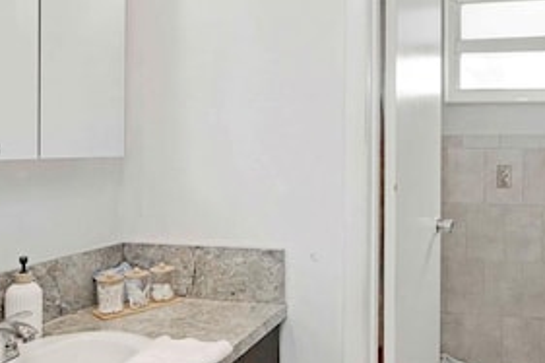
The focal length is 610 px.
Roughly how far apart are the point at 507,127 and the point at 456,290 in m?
0.94

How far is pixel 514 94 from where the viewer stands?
3031mm

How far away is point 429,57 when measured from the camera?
2.33m

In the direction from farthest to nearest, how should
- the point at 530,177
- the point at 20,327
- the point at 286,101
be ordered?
the point at 530,177 → the point at 286,101 → the point at 20,327

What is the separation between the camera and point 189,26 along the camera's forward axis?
2015 millimetres

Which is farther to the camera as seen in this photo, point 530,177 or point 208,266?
point 530,177

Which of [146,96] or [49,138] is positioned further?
[146,96]

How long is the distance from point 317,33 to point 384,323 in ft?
3.09

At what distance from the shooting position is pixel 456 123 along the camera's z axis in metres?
3.24

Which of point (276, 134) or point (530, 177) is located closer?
point (276, 134)

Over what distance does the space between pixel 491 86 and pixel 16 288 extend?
2449mm

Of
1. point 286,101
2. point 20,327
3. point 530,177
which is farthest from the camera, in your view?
point 530,177

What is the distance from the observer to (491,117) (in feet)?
10.4

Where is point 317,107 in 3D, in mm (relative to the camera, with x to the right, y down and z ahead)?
(142, -228, 1864)

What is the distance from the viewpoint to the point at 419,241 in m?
2.20

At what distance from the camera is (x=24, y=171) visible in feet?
6.06

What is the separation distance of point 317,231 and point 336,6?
2.27 ft

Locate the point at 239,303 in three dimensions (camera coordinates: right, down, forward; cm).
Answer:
(-9, 38, 196)

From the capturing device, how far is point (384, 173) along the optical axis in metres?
1.93

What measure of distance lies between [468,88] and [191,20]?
1.75 metres

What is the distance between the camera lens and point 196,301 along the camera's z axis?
6.56ft

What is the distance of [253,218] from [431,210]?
81 cm

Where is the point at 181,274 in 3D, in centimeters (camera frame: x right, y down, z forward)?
(-28, 30, 206)
